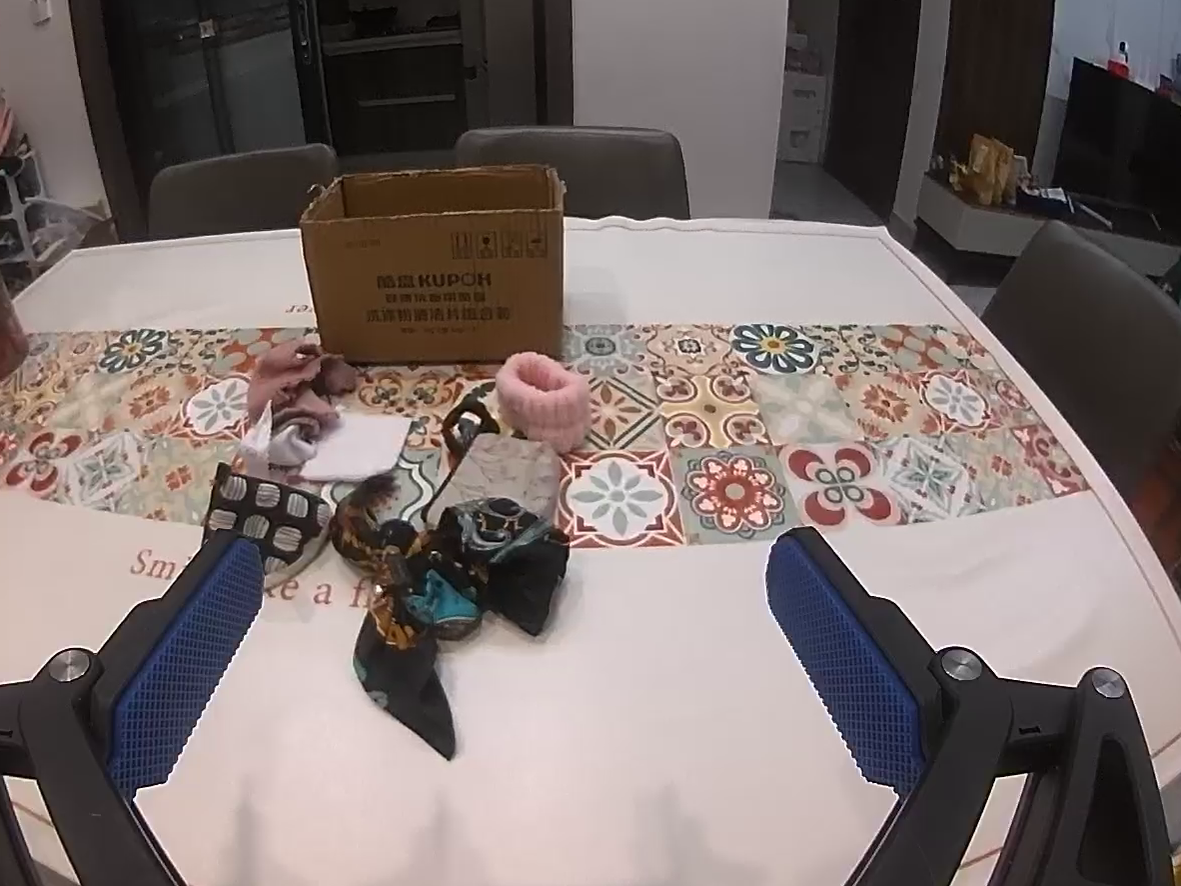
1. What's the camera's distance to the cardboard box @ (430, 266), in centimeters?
That's 53.0 centimeters.
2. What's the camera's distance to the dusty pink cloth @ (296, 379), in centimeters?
That's 51.8 centimeters.
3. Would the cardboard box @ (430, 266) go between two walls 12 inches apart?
yes
